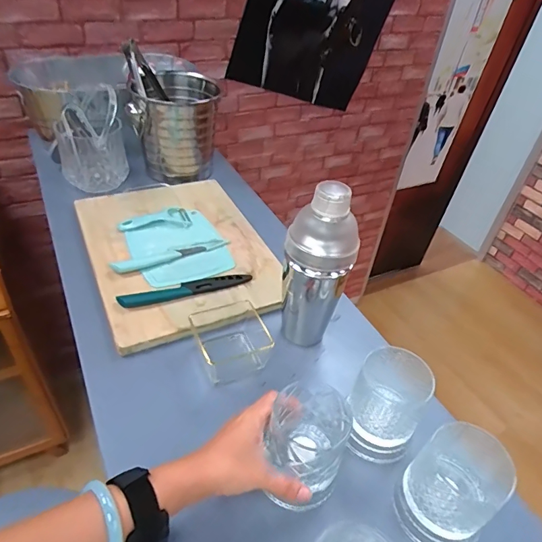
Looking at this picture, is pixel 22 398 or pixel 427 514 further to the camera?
pixel 22 398

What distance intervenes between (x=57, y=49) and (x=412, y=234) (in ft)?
5.677

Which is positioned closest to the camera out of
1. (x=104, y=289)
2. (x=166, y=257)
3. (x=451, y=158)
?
(x=104, y=289)

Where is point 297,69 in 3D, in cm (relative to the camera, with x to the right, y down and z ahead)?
(7.9, -59.7, 126.3)

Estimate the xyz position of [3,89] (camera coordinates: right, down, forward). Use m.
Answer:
(-0.582, -0.394, 0.930)

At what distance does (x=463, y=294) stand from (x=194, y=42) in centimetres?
192.0

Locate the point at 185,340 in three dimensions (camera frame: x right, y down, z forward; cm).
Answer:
(-11.2, 9.2, 56.2)

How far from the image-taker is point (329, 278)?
51.6 centimetres

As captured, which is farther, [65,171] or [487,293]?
[487,293]

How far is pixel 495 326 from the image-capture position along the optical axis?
219.5 cm

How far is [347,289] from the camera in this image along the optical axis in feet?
6.974

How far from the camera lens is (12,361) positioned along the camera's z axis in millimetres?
1080

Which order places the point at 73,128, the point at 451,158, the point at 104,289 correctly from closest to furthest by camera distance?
the point at 104,289 < the point at 73,128 < the point at 451,158

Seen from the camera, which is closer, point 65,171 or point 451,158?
point 65,171

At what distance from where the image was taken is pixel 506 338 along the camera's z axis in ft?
7.004

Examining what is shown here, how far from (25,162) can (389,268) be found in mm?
1765

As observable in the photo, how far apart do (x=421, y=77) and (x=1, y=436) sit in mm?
1704

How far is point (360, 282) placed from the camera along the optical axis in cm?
207.0

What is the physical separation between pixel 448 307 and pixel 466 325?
13.2 cm

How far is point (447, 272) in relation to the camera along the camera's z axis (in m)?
2.452

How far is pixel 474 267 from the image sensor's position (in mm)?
2473

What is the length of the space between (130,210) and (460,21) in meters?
1.392

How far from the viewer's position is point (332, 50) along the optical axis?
1.275 m
